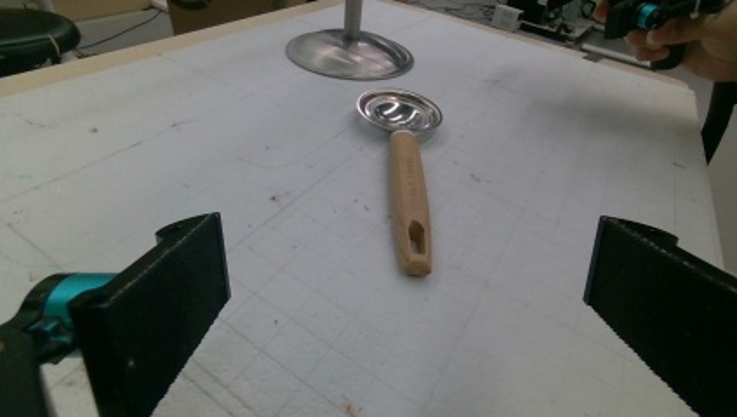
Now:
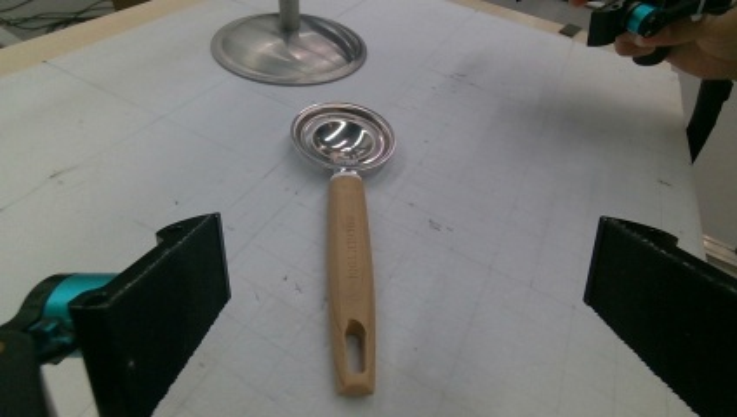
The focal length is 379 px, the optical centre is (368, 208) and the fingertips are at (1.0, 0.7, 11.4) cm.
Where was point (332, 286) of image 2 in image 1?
[396, 202]
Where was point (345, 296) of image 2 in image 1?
[407, 205]
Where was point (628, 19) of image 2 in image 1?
[637, 17]
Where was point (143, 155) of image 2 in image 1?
[239, 117]
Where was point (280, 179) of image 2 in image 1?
[348, 139]
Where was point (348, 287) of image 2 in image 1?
[410, 200]
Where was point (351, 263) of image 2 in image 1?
[412, 186]
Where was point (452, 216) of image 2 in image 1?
[490, 173]
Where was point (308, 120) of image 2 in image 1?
[370, 99]
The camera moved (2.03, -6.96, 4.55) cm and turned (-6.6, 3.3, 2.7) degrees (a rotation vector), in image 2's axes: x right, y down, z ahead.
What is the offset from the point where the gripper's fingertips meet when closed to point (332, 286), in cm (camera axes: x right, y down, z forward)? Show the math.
In image 1: (396, 202)
Lens distortion: small
With the camera's turn undone = (396, 202) rotated by (6.6, -3.3, -2.7) degrees = (373, 157)
Parallax in y = 157 − 286 = -129 px
Pixels from centre = 157 − 208 = -51 px
Depth = (focal length × move down − pixels from centre × move ahead) ÷ parallax = (379 × (-6.96) − (-51) × 4.55) ÷ (-129) = (-2637.84 − (-232.05)) ÷ (-129) = -2405.79 ÷ (-129) = 18.6 cm
Right of the camera = (x − centre x) × depth ÷ focal length = (332 − 368) × 18.6 ÷ 379 = -1.8 cm
Down from the camera = (y − centre y) × depth ÷ focal length = (286 − 208) × 18.6 ÷ 379 = 3.8 cm
From the fingertips = (right, down, depth) − fingertips = (-1.8, 3.8, 18.6) − (1.0, 0.7, 11.4) = (-2.8, 3.1, 7.2) cm
Between the fingers? no
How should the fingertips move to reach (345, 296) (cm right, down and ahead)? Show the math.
In image 1: (407, 205)
Lens distortion: small
With the camera's turn undone = (407, 205) rotated by (6.6, -3.3, -2.7) degrees = (384, 160)
Parallax in y = 160 − 296 = -136 px
Pixels from centre = 160 − 208 = -48 px
Depth = (focal length × move down − pixels from centre × move ahead) ÷ parallax = (379 × (-6.96) − (-48) × 4.55) ÷ (-136) = (-2637.84 − (-218.4)) ÷ (-136) = -2419.44 ÷ (-136) = 17.8 cm
Right of the camera = (x − centre x) × depth ÷ focal length = (345 − 368) × 17.8 ÷ 379 = -1.1 cm
Down from the camera = (y − centre y) × depth ÷ focal length = (296 − 208) × 17.8 ÷ 379 = 4.1 cm
From the fingertips = (right, down, depth) − fingertips = (-1.1, 4.1, 17.8) − (1.0, 0.7, 11.4) = (-2.1, 3.4, 6.4) cm
Between the fingers? no
